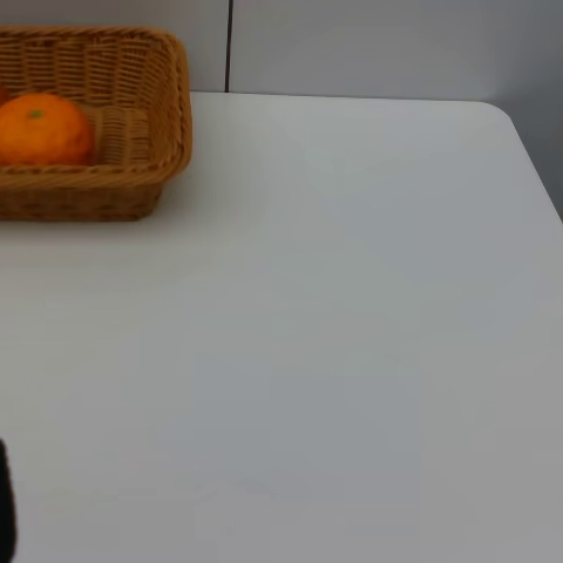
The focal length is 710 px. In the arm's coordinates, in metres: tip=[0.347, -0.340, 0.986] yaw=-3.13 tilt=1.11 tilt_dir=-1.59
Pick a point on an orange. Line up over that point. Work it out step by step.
Orange: pixel (39, 129)
Where the gripper would land: below the image
Gap right in the image ≈ -0.151 m
Gap up in the image ≈ 0.356 m
Image right, in the arm's axes = (cos(yaw), sin(yaw)) = (cos(-3.13), sin(-3.13)) = (-1.000, -0.012)
Image up, in the arm's axes = (-sin(yaw), cos(yaw)) = (0.012, -1.000)
Move = gap right · image right + gap up · image up = -0.151 · (-1.000, -0.012) + 0.356 · (0.012, -1.000) = (0.155, -0.354) m
Target = tip + move = (0.347, -0.340) + (0.155, -0.354) = (0.502, -0.694) m
Length of the move = √(0.155² + (-0.354)²) = 0.386 m
Lined up to begin with (within 0.02 m)? 0.386 ≥ 0.02, so no
